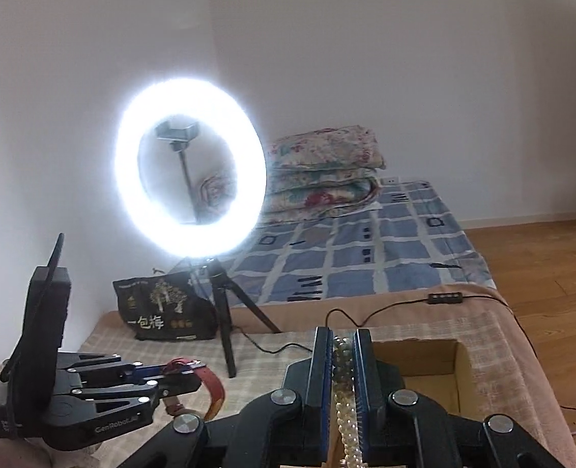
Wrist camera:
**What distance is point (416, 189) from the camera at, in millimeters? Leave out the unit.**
1373

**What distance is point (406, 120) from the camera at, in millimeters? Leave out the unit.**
1441

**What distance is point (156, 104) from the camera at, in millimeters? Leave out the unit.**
391

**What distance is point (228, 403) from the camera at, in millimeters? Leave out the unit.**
435

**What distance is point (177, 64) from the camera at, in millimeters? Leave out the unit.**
1194

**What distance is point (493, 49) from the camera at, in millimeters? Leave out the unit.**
1149

